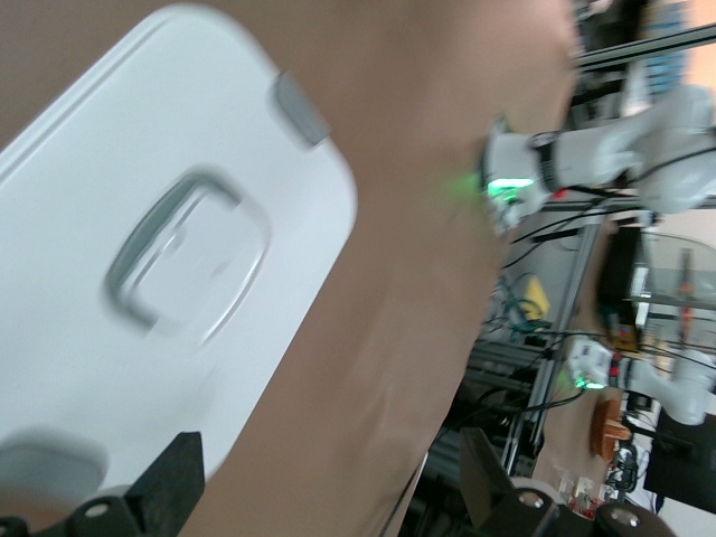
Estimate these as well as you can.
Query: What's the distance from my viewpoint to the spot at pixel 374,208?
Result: I'd say 65.8 centimeters.
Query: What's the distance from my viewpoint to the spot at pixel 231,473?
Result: I'd say 52.0 centimeters.
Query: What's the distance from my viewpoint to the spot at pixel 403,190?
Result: I'd say 71.1 centimeters.
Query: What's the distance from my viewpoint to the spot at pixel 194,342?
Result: I'd say 32.3 centimeters.
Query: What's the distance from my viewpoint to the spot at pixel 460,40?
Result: I'd say 81.2 centimeters.
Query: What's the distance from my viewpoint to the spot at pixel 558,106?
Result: I'd say 123.4 centimeters.
